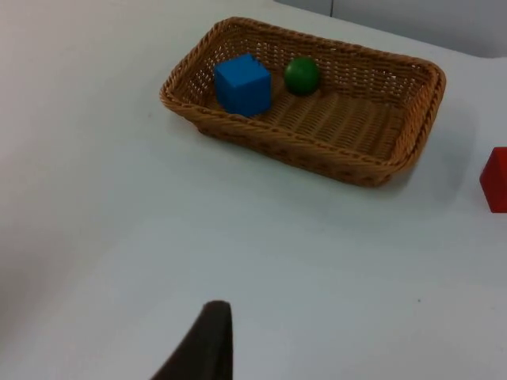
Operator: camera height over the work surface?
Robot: 0.383 meters
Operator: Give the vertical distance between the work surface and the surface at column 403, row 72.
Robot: 0.053 meters
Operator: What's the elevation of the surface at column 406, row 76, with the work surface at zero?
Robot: 0.050 meters
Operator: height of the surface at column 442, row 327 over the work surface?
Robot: 0.000 meters
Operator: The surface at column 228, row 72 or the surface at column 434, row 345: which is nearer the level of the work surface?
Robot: the surface at column 434, row 345
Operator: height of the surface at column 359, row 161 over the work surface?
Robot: 0.061 meters
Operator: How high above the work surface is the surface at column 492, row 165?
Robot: 0.031 meters
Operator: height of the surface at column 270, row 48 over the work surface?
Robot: 0.043 meters
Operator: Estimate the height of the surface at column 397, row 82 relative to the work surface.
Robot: 0.040 meters
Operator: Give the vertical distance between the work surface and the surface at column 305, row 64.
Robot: 0.050 meters
